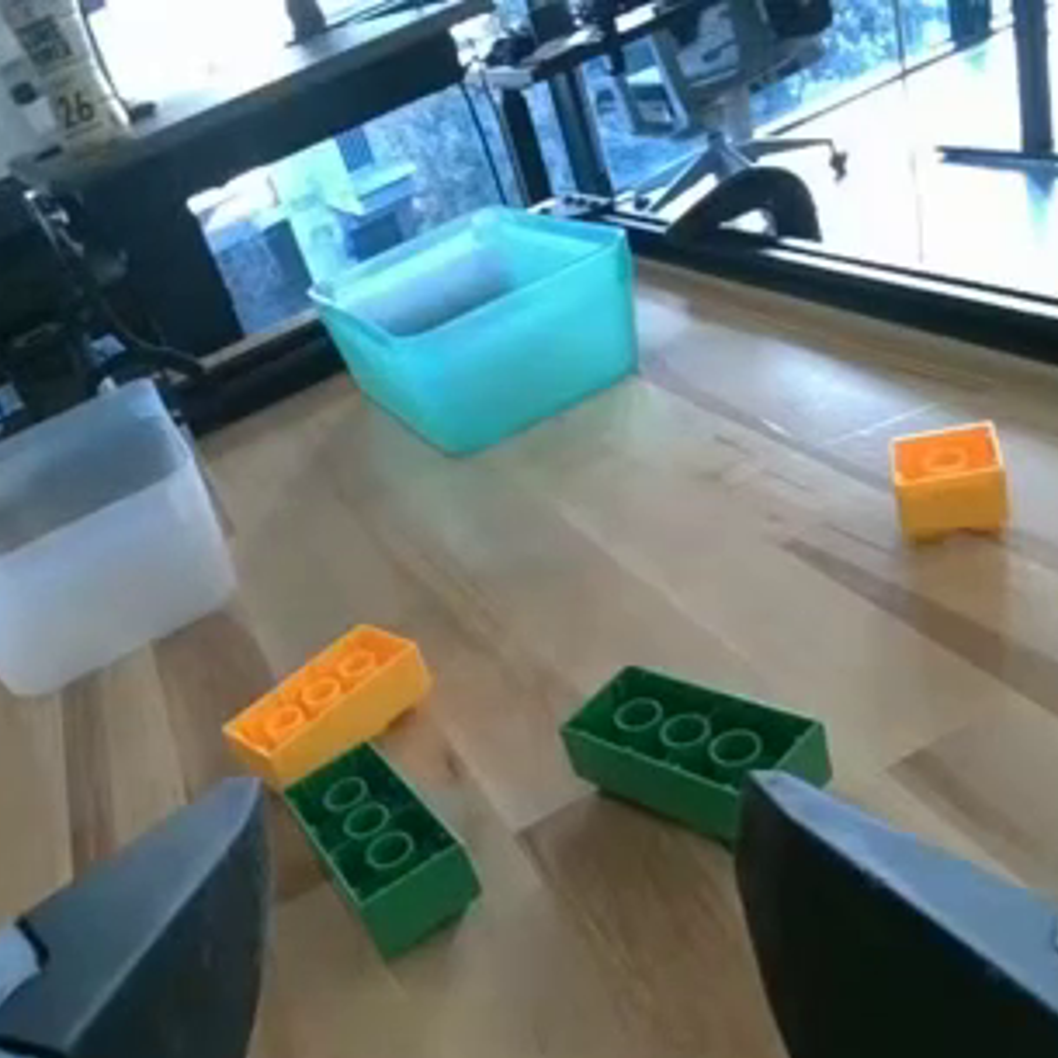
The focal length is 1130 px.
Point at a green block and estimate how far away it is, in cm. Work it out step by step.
Location: (660, 747)
Edges: (674, 818), (717, 690)
Apparent size = √((717 - 674)² + (818 - 690)²) = 135 px
True size ≈ 3.7 cm
Depth = focal length · true size / apparent size = 1130 · 3.7 / 135 = 31.0 cm
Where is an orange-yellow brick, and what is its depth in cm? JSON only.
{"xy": [948, 463], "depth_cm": 35.8}
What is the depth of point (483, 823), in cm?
32.8
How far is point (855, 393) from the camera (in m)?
0.465
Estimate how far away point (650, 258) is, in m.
0.701
